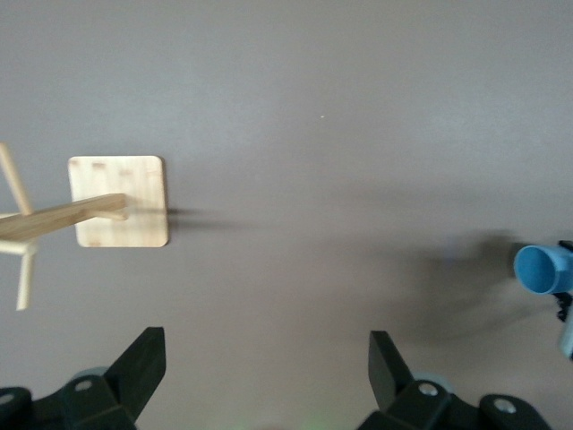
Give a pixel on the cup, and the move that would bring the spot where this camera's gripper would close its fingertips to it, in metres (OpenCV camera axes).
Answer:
(542,269), offset (0.419, 0.019, 0.391)

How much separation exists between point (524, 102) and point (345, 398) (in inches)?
24.74

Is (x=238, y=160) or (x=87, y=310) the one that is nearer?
(x=238, y=160)

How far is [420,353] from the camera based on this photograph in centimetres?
66.4

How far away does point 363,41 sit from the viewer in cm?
56.3

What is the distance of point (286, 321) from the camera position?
2.142ft

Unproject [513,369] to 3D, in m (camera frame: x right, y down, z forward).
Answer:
(0.436, 0.293, 0.669)

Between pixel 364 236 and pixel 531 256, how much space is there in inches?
10.67

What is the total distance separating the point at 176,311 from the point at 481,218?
582mm

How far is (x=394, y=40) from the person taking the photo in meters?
0.562

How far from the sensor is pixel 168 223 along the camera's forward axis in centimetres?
62.0

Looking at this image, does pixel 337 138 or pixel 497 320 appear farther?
pixel 497 320

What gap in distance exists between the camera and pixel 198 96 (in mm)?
579

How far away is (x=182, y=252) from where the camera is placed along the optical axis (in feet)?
2.065

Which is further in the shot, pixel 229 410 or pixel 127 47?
pixel 229 410

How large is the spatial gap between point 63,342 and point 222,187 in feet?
1.437

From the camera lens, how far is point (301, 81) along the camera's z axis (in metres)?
0.575

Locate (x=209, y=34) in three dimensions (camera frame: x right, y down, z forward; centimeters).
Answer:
(-12.9, -30.0, 56.2)
